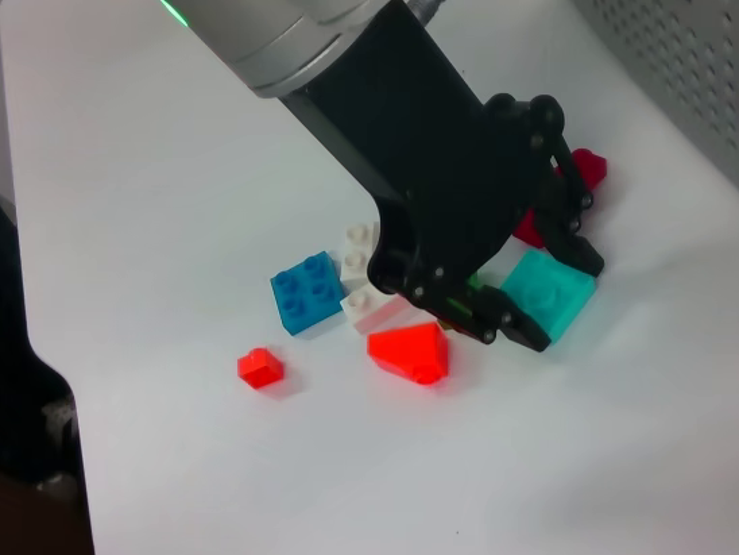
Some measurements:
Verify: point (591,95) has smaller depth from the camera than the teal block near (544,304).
No.
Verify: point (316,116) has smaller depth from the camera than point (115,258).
Yes.
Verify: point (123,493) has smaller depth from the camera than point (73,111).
Yes.
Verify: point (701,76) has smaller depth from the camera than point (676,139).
Yes.
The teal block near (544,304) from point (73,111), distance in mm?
380 mm.
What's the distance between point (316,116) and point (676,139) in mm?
195 mm.
